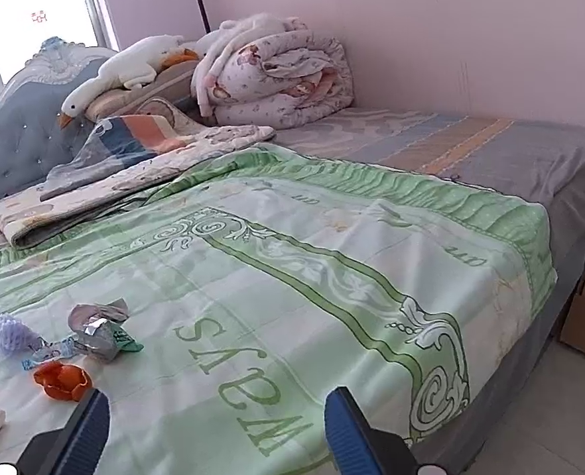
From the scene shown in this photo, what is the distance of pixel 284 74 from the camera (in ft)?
5.077

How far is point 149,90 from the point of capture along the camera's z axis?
1.781 metres

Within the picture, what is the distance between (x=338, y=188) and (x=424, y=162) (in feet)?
0.852

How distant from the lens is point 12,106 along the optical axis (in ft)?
5.769

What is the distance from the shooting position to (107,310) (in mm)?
502

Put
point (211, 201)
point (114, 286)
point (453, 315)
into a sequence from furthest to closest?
point (211, 201) → point (114, 286) → point (453, 315)

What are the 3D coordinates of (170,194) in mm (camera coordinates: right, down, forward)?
(-320, -119, 1046)

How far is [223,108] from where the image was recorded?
1.772 m

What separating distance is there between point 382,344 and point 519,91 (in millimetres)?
1290

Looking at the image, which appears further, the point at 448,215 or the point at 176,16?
the point at 176,16

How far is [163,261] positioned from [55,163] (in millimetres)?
1730

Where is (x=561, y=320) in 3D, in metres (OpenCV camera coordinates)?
(0.835, 0.215, 1.029)

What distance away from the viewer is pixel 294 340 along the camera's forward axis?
425 millimetres

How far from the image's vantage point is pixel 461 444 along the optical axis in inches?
20.05

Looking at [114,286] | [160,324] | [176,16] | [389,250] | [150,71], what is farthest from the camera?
[176,16]

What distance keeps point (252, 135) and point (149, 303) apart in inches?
36.56

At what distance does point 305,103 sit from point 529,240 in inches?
50.27

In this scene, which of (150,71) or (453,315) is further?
(150,71)

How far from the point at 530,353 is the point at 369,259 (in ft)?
1.275

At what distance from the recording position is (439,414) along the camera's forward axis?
40.3 centimetres

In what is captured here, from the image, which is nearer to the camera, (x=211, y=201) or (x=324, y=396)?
(x=324, y=396)

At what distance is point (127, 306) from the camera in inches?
20.98

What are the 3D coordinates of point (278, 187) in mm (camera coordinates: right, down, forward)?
(-29, -112, 916)
